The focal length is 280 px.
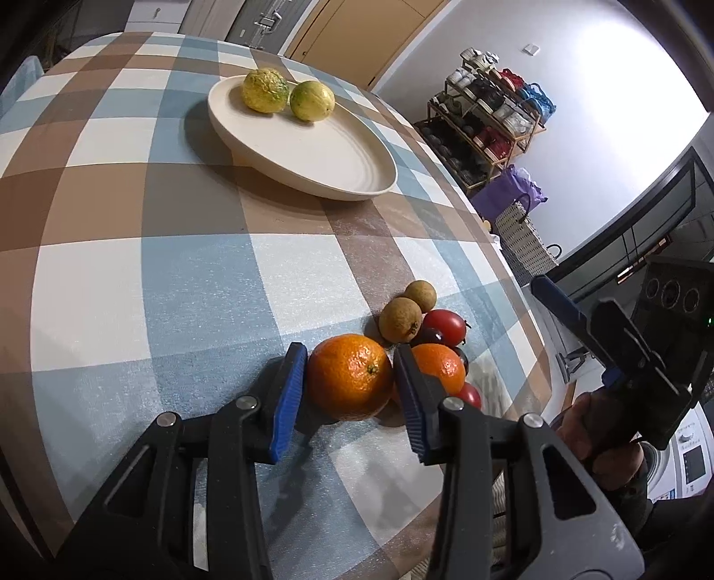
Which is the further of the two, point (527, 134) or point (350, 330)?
point (527, 134)

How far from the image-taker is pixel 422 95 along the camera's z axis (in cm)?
218.8

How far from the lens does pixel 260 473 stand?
10.2 cm

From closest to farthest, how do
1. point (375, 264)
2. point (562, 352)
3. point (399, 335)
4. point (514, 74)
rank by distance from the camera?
point (399, 335) < point (375, 264) < point (514, 74) < point (562, 352)

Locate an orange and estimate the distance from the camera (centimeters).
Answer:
(350, 382), 11.1 centimeters

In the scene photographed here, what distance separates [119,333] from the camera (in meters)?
0.10

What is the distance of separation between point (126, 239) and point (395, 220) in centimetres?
25.4

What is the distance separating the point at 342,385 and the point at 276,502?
0.07m

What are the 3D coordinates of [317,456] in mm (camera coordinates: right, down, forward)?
(-17, 93, 122)

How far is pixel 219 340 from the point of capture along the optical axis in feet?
0.42

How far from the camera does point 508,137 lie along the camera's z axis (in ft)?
4.64

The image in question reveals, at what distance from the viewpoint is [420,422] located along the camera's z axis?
0.07 meters

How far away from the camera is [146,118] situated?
165 millimetres

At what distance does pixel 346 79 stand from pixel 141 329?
3.13 m

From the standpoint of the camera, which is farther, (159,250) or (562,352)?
(562,352)

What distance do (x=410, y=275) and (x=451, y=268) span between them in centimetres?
8.7

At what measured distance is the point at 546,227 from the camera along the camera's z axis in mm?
1539

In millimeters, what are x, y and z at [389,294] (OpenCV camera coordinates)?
(32, 12, 222)
